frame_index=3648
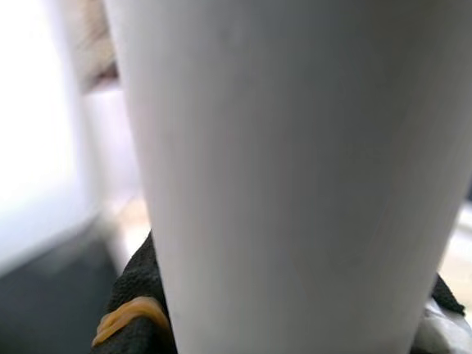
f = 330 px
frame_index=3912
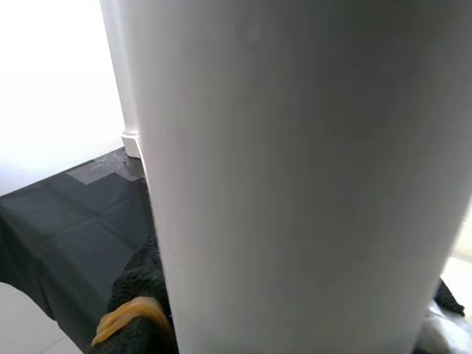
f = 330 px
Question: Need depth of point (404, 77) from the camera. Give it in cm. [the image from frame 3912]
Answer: 4.0

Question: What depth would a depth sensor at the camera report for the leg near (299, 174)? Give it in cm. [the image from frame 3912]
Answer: 4.5

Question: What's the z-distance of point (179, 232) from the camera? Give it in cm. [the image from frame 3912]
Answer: 5.6

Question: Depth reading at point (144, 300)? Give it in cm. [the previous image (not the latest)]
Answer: 6.1

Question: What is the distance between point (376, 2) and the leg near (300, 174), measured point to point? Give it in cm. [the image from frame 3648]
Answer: 2.2

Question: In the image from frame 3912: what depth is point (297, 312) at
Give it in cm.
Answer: 5.6

